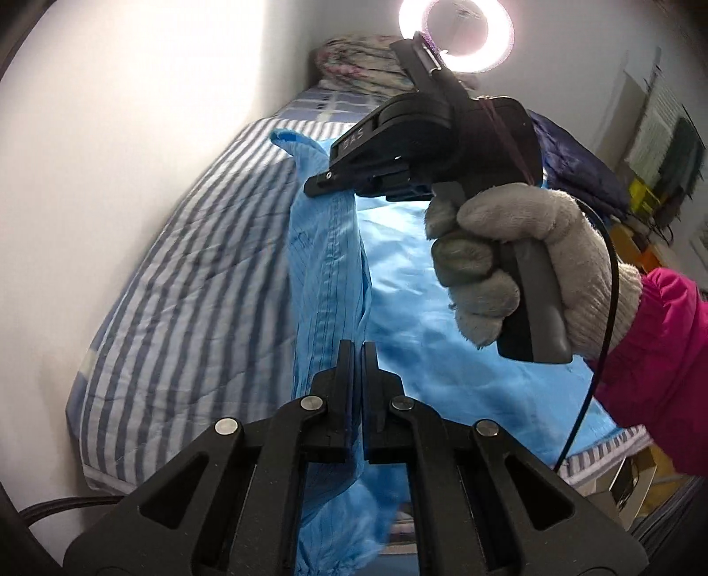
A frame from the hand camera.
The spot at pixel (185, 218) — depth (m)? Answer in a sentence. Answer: From the viewpoint of this photo, the spot at pixel (185, 218) is 0.305 meters away.
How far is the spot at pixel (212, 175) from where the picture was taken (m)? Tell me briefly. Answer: The depth of the spot at pixel (212, 175) is 0.375 meters.
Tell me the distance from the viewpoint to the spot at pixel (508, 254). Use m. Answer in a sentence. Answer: The picture puts the spot at pixel (508, 254) at a depth of 0.094 meters.
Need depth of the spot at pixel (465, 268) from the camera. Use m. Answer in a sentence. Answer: The estimated depth of the spot at pixel (465, 268) from the camera is 0.101 meters.
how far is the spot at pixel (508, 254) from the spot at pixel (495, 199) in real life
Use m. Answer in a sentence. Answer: The distance separating the spot at pixel (495, 199) and the spot at pixel (508, 254) is roughly 0.025 meters.
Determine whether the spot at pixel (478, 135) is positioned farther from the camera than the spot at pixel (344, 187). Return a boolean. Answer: false
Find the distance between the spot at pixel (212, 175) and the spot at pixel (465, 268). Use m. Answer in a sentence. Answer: A straight line from the spot at pixel (212, 175) to the spot at pixel (465, 268) would be 0.422 meters long.
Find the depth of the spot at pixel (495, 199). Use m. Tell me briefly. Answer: The depth of the spot at pixel (495, 199) is 0.082 meters.
